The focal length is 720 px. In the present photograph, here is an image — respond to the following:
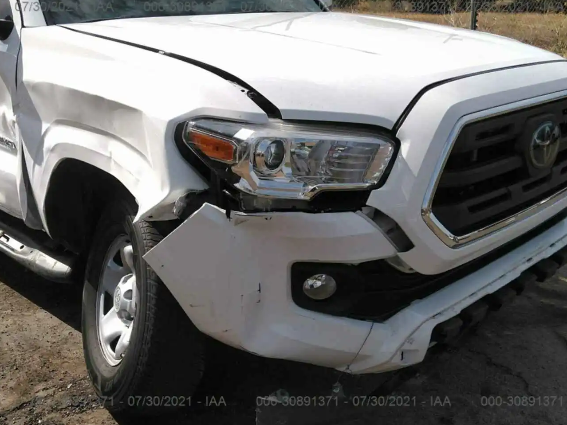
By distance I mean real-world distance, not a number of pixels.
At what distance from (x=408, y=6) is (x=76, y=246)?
950 centimetres

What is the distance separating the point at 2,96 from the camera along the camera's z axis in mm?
3114

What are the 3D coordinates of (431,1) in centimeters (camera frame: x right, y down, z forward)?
(236, -337, 1176)

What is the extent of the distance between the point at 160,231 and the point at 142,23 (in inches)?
43.3

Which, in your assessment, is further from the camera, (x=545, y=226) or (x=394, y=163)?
(x=545, y=226)

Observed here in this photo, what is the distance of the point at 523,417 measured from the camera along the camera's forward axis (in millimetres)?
2855

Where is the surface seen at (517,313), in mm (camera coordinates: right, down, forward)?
(1205, 522, 3744)

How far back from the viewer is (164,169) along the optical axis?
6.85ft

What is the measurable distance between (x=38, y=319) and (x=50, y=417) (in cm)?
94

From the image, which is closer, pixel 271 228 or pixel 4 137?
pixel 271 228

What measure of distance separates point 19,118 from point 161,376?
51.0 inches

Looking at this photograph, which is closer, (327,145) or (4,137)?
(327,145)

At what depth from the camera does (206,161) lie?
204 centimetres

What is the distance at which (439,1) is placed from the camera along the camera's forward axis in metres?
11.8

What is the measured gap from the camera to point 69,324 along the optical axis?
3.58 m

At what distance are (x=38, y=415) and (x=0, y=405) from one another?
0.19 m

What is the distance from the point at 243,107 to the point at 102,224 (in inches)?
38.1

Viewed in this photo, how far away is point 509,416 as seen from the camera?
286 centimetres

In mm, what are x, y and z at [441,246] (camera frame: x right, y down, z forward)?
(477, 103, 2202)

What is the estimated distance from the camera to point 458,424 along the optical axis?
2.81 m

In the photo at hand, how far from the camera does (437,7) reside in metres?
11.8
